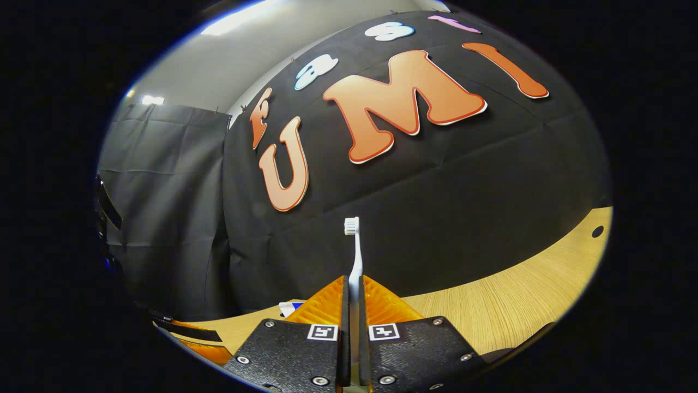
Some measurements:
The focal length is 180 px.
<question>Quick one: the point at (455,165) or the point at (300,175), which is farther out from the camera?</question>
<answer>the point at (300,175)</answer>
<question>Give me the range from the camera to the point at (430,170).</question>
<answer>0.325m</answer>
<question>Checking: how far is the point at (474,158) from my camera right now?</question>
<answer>0.272m</answer>
